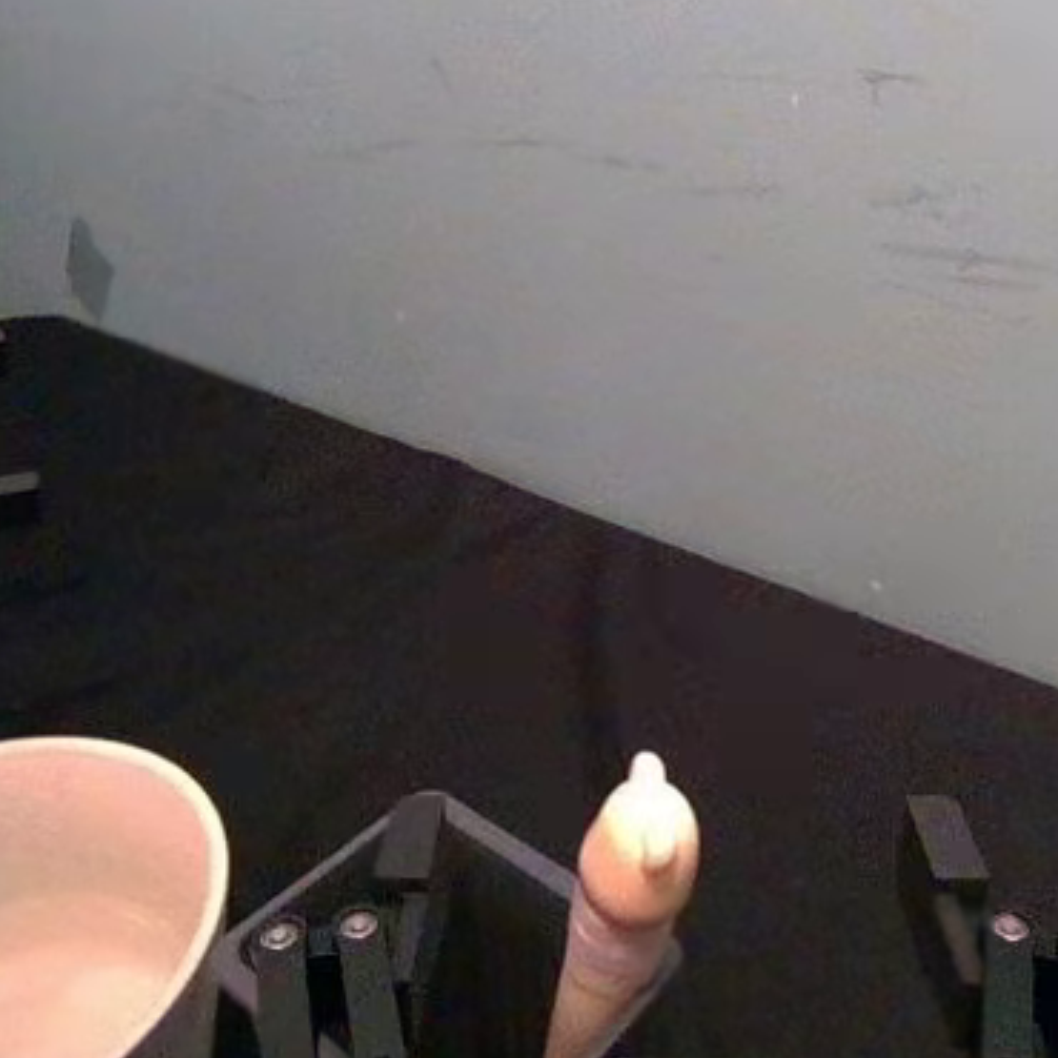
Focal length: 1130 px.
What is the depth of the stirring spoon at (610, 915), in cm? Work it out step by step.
Physical size ≈ 1.6 cm
Edges: (571, 908), (675, 927)
Size in pixels = sqrt((675 - 571)^2 + (927 - 908)^2) = 106 px
Distance = focal length * physical size / size in pixels = 1130 * 1.6 / 106 = 17.1 cm
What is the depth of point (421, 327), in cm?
60.5
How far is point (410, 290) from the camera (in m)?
0.600
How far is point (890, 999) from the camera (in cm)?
32.3
